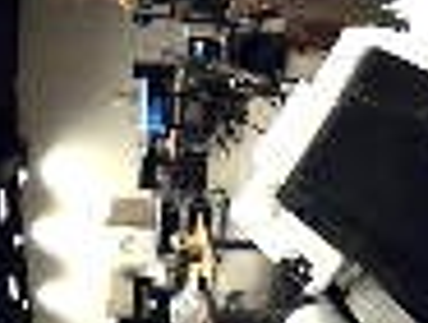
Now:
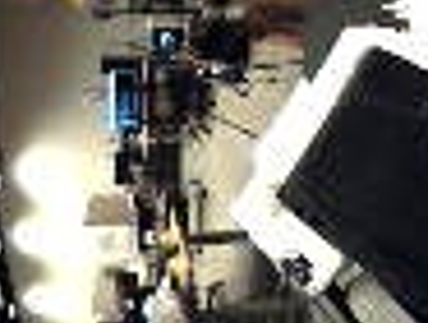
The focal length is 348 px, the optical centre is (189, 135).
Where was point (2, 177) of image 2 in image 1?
[28, 173]
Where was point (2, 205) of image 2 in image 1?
[26, 200]
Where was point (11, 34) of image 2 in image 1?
[48, 34]
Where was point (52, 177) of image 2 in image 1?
[81, 177]
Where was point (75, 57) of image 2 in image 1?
[115, 62]
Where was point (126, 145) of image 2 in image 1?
[153, 149]
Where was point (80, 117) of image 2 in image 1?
[116, 121]
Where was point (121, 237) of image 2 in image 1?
[142, 239]
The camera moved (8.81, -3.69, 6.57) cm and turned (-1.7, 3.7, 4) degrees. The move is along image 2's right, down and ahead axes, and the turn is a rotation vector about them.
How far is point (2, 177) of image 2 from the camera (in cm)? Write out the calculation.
Match in image 1: (28, 173)
Lens distortion: too large to triangulate
Depth by eye ≈ 594.1 cm
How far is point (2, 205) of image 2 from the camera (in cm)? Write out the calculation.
Match in image 1: (26, 200)
Lens distortion: too large to triangulate
Depth by eye ≈ 599.8 cm
